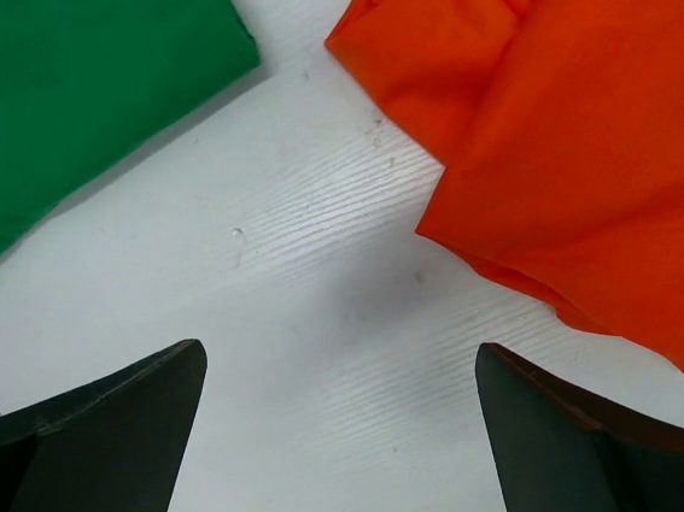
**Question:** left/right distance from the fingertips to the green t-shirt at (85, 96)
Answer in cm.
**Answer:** My estimate is 13 cm to the left.

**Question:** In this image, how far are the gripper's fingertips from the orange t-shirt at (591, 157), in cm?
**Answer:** 14 cm.

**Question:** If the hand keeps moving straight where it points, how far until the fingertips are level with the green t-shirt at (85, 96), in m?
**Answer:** Roughly 0.14 m ahead of the tips.

